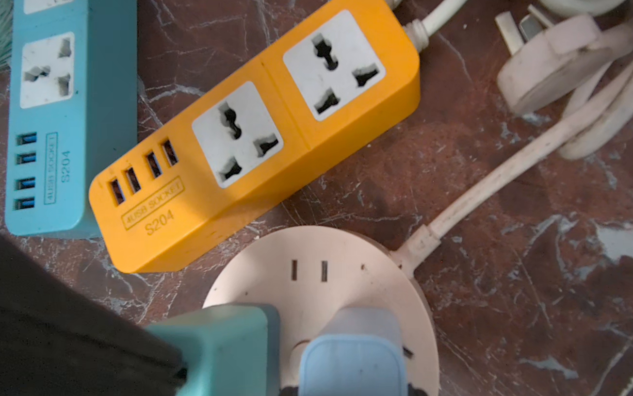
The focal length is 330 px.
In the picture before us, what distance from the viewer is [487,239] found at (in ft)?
0.454

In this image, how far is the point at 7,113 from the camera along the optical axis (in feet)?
0.781

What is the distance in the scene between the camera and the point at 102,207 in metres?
0.164

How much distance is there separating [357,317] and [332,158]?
7.4 centimetres

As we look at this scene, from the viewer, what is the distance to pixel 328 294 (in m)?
0.127

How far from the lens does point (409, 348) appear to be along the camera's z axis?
0.384 ft

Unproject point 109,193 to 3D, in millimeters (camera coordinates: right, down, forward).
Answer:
(-95, -1, 164)

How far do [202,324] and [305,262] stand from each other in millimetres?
47

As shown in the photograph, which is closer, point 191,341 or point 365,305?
point 191,341

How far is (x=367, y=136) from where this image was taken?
0.152m

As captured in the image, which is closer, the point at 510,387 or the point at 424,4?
the point at 510,387

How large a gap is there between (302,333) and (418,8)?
0.503 ft

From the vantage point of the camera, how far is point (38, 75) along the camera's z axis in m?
0.195

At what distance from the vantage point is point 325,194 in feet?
0.539

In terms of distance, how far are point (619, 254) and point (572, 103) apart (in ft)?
0.205

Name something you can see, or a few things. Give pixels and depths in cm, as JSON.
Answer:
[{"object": "counter", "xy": [601, 299], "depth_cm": 12.2}, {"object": "round pink socket", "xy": [349, 269], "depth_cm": 12.7}, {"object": "orange strip", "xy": [259, 132], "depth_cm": 14.5}, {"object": "pale blue plug", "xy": [349, 365], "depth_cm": 8.1}]

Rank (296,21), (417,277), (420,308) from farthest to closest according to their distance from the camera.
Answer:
1. (296,21)
2. (417,277)
3. (420,308)

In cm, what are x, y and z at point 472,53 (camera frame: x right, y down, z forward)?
(7.5, -6.4, 15.2)
